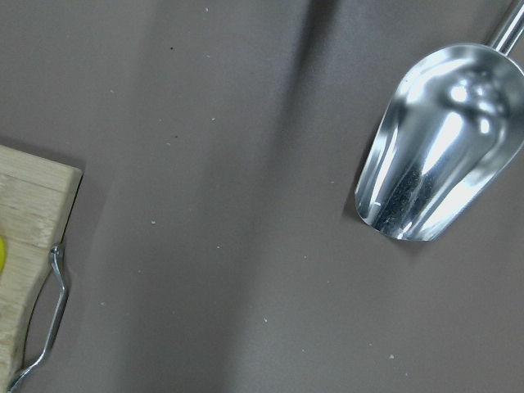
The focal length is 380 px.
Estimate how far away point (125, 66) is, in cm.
31.0
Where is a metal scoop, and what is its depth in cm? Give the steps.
Location: (434, 146)
Edges: (405, 74), (503, 168)
Size in the image = √((503 - 405)² + (168 - 74)²) = 136 px
Real size ≈ 9.9 cm
Distance = focal length × real size / size in the image = 380 × 9.9 / 136 = 27.7 cm
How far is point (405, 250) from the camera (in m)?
0.302
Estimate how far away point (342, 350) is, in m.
0.299
